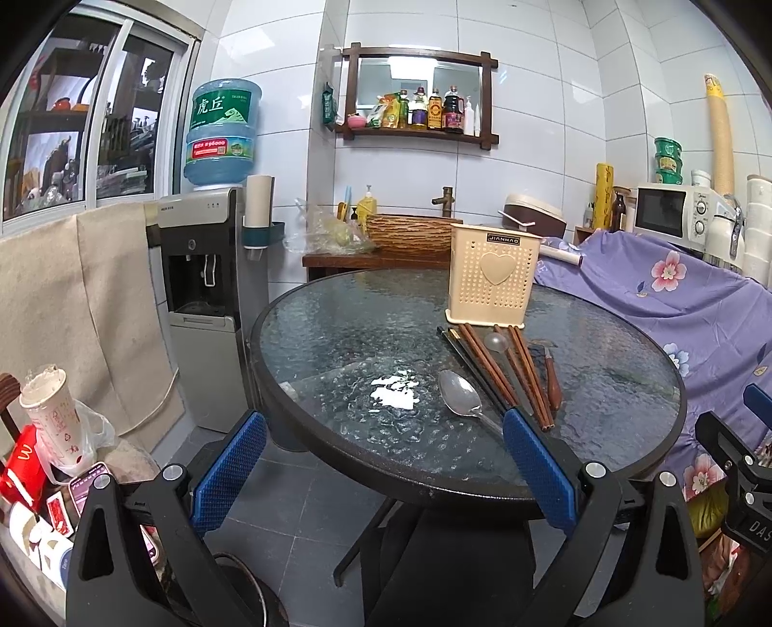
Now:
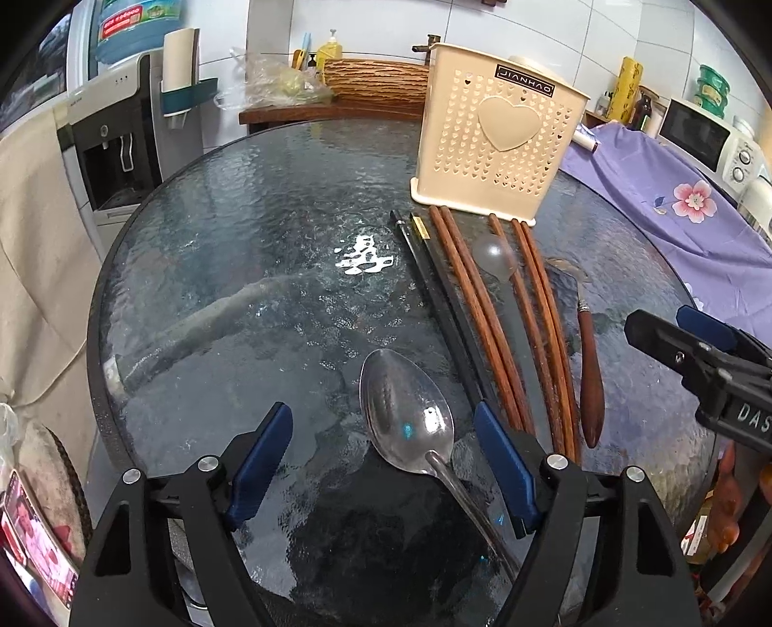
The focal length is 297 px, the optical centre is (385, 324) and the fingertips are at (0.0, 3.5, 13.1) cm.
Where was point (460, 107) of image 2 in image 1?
[470, 263]
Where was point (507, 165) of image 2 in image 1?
[500, 293]
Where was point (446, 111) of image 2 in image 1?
[463, 266]
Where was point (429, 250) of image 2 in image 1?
[460, 343]
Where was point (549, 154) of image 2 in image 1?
[524, 280]
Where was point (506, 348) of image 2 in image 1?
[506, 381]
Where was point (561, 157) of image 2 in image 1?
[531, 281]
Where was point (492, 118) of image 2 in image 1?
[488, 266]
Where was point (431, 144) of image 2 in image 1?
[456, 287]
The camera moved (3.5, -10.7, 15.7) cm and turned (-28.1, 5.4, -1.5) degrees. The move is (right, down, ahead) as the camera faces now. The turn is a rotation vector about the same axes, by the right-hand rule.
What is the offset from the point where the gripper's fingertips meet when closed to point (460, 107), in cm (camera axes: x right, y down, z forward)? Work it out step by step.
Same point in image 1: (470, 263)
Lens distortion: too large to triangulate
Depth ≈ 18.8 cm
Right of the camera ≈ 6.1 cm
Down from the camera ≈ -17.7 cm
Offset = (right, down, depth) − fingertips = (6.1, -17.7, 18.8) − (0.0, 3.5, 13.1) = (6.1, -21.2, 5.7) cm
Would the fingertips close on that exact spot? no
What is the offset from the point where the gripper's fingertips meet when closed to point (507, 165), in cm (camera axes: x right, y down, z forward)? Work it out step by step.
Same point in image 1: (500, 293)
Lens distortion: too large to triangulate
Depth ≈ 22.4 cm
Right of the camera ≈ 11.0 cm
Down from the camera ≈ -14.4 cm
Offset = (right, down, depth) − fingertips = (11.0, -14.4, 22.4) − (0.0, 3.5, 13.1) = (11.0, -17.9, 9.3) cm
Would the fingertips close on that exact spot? no
